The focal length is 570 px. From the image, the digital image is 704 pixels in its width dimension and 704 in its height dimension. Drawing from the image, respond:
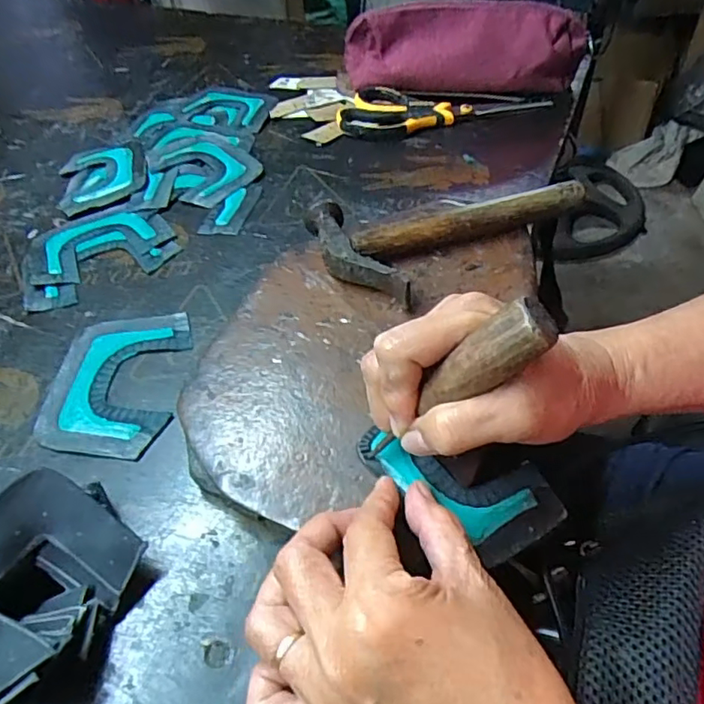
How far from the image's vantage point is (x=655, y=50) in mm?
1571

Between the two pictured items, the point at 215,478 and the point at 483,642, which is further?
the point at 215,478

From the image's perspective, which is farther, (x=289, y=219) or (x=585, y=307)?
(x=585, y=307)

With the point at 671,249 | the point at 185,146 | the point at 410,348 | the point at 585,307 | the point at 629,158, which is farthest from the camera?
the point at 629,158

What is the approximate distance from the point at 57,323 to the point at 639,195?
5.379 feet

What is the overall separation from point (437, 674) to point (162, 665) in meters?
0.13

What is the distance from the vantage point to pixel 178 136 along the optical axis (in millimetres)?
545

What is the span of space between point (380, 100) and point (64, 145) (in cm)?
32.0

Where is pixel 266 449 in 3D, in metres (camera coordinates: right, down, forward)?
(-0.045, 0.051, 0.302)

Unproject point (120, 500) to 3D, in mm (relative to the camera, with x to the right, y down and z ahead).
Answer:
(-124, 80, 308)

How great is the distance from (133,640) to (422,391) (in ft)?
0.56

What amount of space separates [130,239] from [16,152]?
0.732ft

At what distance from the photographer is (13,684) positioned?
0.715ft

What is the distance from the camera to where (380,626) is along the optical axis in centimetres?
18.9

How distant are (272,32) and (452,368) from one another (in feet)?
2.07

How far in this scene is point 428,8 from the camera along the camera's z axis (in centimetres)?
54.4

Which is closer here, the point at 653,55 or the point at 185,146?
the point at 185,146

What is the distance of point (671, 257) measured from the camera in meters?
1.46

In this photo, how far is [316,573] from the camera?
223 millimetres

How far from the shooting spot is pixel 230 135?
21.69 inches

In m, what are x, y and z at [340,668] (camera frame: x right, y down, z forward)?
(-0.004, 0.106, 0.192)

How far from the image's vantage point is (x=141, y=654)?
0.26 m

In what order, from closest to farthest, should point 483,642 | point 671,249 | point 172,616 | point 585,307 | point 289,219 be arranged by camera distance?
point 483,642
point 172,616
point 289,219
point 585,307
point 671,249
